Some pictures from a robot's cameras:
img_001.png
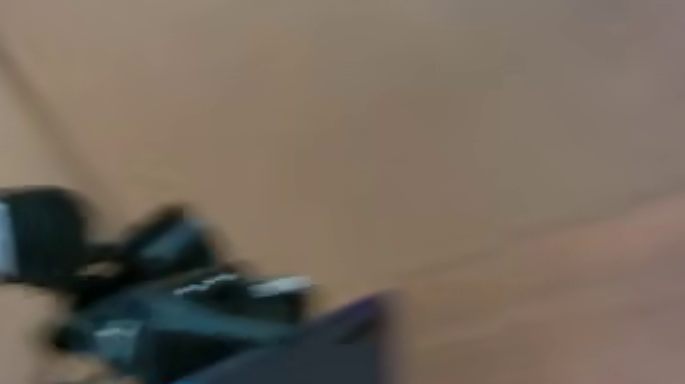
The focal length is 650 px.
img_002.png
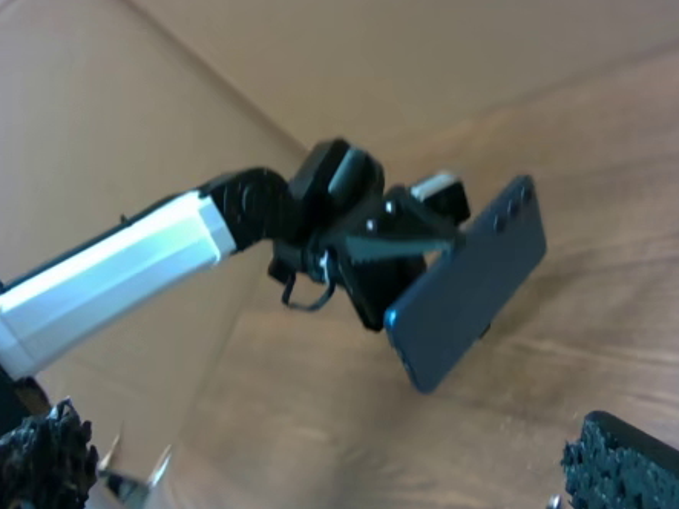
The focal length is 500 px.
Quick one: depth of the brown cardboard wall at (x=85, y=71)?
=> The camera is 916 millimetres from the brown cardboard wall at (x=85, y=71).
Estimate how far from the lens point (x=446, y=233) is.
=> 321 millimetres from the camera.
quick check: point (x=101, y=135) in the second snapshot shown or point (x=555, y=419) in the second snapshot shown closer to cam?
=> Point (x=555, y=419) in the second snapshot shown sits closer.
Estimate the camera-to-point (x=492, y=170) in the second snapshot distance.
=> I'd estimate 687 millimetres.
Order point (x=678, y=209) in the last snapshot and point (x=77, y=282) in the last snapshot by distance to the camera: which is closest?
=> Looks like point (x=77, y=282) in the last snapshot.
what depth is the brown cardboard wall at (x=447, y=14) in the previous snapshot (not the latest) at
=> About 643 millimetres from the camera.
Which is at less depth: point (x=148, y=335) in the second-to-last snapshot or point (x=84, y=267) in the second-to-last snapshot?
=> Point (x=148, y=335) in the second-to-last snapshot sits closer.
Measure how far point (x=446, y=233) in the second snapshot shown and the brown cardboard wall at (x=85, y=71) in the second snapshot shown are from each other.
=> roughly 869 millimetres
